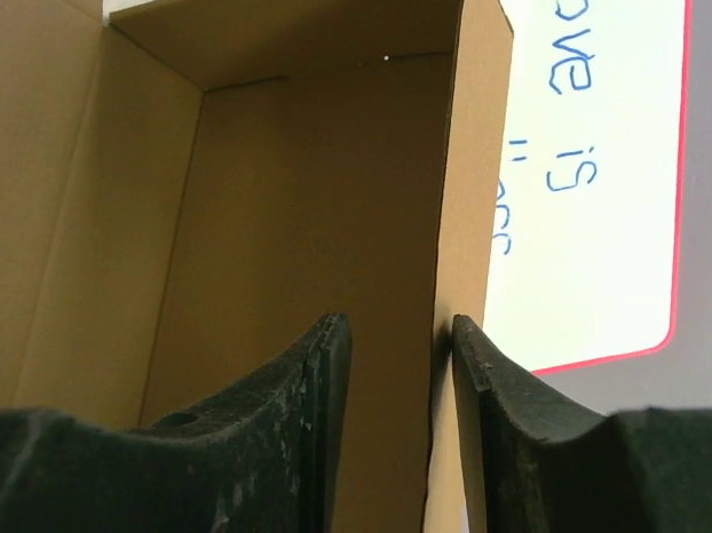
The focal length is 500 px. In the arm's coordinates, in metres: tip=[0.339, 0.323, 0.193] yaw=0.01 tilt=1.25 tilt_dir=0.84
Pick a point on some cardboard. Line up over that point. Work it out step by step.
Cardboard: pixel (213, 167)
Where the gripper would land: (66, 290)
Error right in the picture ≈ 0.068 m
Error up in the picture ≈ 0.060 m
Picture right, in the arm's axes = (cos(yaw), sin(yaw)) = (cos(0.01), sin(0.01)) = (1.000, 0.010)
Picture up, in the arm's axes = (-sin(yaw), cos(yaw)) = (-0.010, 1.000)
Move = error right * picture right + error up * picture up = 0.068 * (1.000, 0.010) + 0.060 * (-0.010, 1.000) = (0.067, 0.061) m
Goal = tip + move = (0.339, 0.323) + (0.067, 0.061) = (0.406, 0.384) m
Distance to move = sqrt(0.067^2 + 0.061^2) = 0.091 m
Lined up already (within 0.02 m)? 0.091 >= 0.02, so no
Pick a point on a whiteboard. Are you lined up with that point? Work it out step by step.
Whiteboard: pixel (587, 206)
Where the gripper would land: (66, 290)
Error right in the picture ≈ 0.339 m
Error up in the picture ≈ 0.039 m
Picture right, in the arm's axes = (cos(yaw), sin(yaw)) = (cos(0.01), sin(0.01)) = (1.000, 0.010)
Picture up, in the arm's axes = (-sin(yaw), cos(yaw)) = (-0.010, 1.000)
Move = error right * picture right + error up * picture up = 0.339 * (1.000, 0.010) + 0.039 * (-0.010, 1.000) = (0.339, 0.042) m
Goal = tip + move = (0.339, 0.323) + (0.339, 0.042) = (0.678, 0.365) m
Distance to move = sqrt(0.339^2 + 0.042^2) = 0.342 m
Lined up (within 0.02 m)? 0.342 >= 0.02, so no
